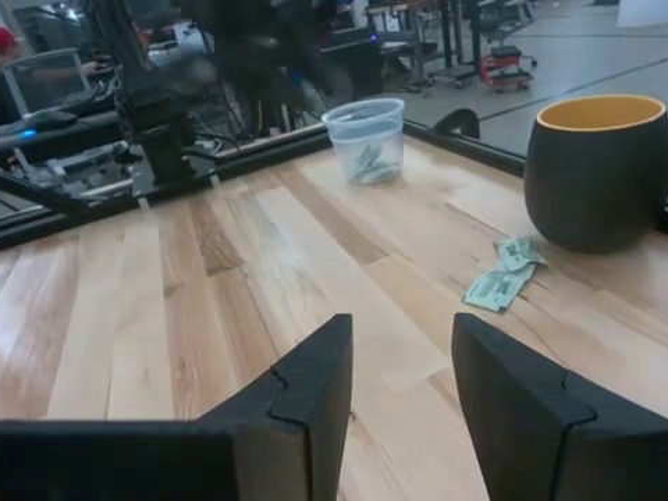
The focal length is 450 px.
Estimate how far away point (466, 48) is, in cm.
392.7
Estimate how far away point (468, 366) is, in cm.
9.3
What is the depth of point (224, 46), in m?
0.361
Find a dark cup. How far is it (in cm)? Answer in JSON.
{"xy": [599, 160], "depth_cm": 31.1}
